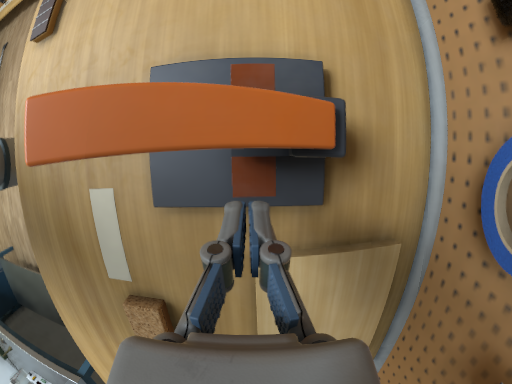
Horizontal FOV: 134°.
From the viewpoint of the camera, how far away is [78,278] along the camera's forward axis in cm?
27.1

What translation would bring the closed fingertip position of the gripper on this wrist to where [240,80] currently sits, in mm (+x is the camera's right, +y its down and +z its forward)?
(-10, -136, 68)

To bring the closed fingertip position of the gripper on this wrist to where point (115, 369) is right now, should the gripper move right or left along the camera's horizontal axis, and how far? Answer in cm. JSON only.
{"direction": "left", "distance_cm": 3.0}

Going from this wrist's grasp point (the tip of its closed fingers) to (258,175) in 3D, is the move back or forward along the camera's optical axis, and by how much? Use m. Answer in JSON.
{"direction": "forward", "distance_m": 0.088}

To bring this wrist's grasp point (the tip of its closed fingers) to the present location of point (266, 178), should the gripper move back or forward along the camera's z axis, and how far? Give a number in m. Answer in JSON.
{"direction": "forward", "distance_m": 0.089}

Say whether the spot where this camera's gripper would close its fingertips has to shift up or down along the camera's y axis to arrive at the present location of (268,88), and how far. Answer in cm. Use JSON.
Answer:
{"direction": "up", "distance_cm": 12.7}

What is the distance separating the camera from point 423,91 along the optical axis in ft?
0.735

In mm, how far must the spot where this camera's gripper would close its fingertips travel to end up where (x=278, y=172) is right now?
103

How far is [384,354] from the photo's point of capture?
30.2cm

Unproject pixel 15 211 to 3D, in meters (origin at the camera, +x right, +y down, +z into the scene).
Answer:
(-2.212, 0.179, 1.129)

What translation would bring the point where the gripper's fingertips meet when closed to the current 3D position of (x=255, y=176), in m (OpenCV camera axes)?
(0.005, -0.039, 0.088)

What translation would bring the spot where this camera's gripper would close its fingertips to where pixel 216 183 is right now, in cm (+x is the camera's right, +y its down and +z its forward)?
(-3.5, -3.2, 9.0)

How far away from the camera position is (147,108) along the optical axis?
0.298 feet

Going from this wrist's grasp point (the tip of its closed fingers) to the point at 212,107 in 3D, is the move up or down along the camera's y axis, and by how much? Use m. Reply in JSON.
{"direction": "up", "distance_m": 0.067}

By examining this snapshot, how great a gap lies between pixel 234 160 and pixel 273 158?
0.129 ft

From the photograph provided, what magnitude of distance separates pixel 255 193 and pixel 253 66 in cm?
13.3

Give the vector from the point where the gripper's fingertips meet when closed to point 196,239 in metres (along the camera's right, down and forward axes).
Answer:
(-0.067, 0.035, 0.123)

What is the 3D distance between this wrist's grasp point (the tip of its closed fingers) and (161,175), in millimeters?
136

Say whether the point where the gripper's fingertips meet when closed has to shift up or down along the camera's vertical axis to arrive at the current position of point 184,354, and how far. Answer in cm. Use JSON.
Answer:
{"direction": "down", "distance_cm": 1.8}
